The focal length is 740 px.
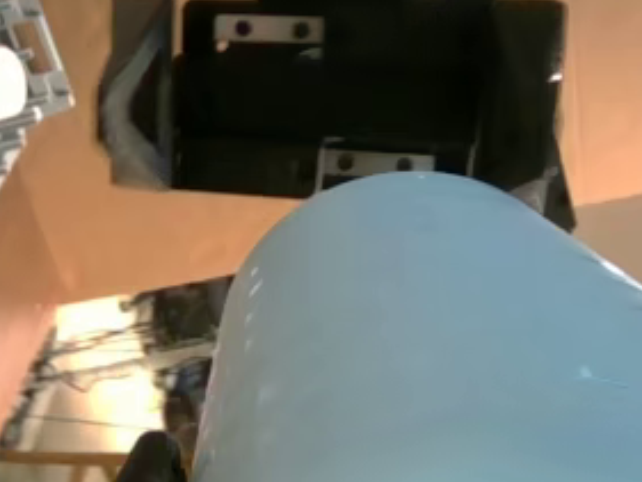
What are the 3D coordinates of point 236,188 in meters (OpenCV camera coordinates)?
(-0.029, -0.018, 0.253)

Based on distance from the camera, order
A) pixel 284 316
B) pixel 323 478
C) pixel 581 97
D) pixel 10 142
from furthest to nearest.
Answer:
pixel 581 97
pixel 10 142
pixel 284 316
pixel 323 478

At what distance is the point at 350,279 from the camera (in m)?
0.085

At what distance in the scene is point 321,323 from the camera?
3.11 inches

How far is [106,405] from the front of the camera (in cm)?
313.3

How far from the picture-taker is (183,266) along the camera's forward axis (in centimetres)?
95.3

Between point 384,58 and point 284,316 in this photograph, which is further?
point 384,58

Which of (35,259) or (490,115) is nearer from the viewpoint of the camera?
(490,115)

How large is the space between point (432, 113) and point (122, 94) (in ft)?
0.366

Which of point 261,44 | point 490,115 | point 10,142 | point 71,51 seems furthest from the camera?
point 71,51

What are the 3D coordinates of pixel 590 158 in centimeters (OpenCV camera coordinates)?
(29.7, -9.4, 89.0)

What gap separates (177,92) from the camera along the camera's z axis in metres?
0.252

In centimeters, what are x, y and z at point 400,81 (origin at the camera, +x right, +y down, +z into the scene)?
(2.5, -5.3, 25.0)

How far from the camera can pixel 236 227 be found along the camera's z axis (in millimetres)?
933

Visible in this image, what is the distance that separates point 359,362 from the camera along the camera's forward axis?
2.76 inches

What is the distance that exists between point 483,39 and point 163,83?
10.0cm

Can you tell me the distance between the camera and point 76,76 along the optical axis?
0.807m

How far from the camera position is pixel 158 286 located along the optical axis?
3.156 ft

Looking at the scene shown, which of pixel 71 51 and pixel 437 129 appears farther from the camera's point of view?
pixel 71 51

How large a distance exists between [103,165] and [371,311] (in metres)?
0.848

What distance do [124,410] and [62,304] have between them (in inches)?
100.93

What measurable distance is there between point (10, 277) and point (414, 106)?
0.665 meters

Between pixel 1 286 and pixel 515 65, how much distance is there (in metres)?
0.691
